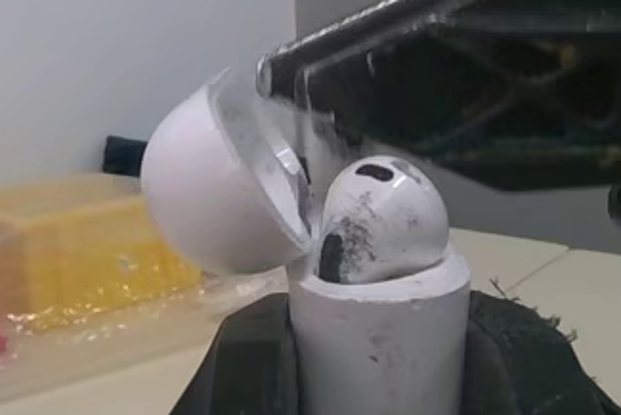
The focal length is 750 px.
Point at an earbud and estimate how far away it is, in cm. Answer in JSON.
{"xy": [385, 213], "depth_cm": 7.5}
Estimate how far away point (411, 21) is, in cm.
8.4
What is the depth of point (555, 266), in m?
0.63
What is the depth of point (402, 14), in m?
0.08
